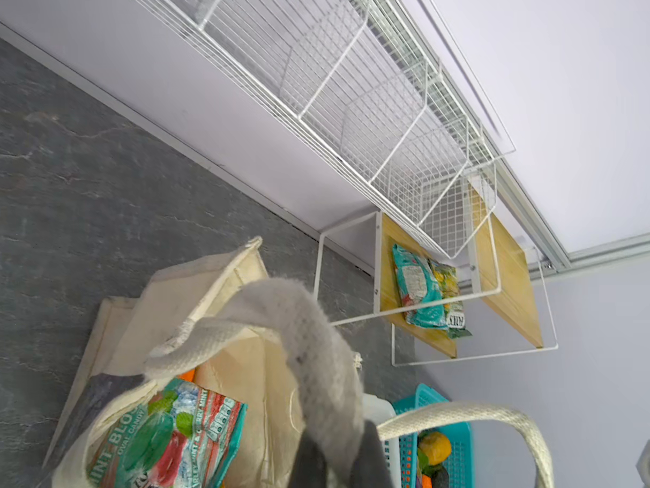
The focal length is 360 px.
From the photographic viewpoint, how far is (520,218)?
0.695m

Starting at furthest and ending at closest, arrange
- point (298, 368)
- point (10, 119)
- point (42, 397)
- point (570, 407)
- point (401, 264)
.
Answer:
1. point (570, 407)
2. point (401, 264)
3. point (10, 119)
4. point (42, 397)
5. point (298, 368)

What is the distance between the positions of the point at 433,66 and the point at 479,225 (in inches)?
9.03

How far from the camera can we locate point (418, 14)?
0.429 meters

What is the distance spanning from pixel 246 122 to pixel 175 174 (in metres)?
0.139

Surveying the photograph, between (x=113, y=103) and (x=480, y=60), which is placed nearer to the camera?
(x=480, y=60)

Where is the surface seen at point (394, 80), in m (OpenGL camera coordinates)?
(0.093, 0.201, -0.475)

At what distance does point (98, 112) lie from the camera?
20.59 inches

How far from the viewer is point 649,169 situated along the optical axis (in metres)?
0.599

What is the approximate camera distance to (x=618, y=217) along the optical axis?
713mm

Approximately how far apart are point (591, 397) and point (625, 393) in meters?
0.058

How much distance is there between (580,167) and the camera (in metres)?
0.609

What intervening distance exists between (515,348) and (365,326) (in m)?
0.375

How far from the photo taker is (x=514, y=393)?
842 mm

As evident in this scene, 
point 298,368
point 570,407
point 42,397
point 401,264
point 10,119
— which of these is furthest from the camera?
point 570,407

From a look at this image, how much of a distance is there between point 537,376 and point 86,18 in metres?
1.031

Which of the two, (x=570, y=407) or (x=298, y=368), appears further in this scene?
(x=570, y=407)

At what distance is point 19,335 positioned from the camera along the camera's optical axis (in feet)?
1.290

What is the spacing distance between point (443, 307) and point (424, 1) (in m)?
0.499

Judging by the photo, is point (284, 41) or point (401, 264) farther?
point (401, 264)

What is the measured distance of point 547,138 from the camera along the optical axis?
1.861 ft

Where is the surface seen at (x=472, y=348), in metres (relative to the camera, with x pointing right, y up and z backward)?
(0.389, -0.257, -0.946)

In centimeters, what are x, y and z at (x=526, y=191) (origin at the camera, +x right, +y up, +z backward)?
(37.5, 9.1, -66.4)
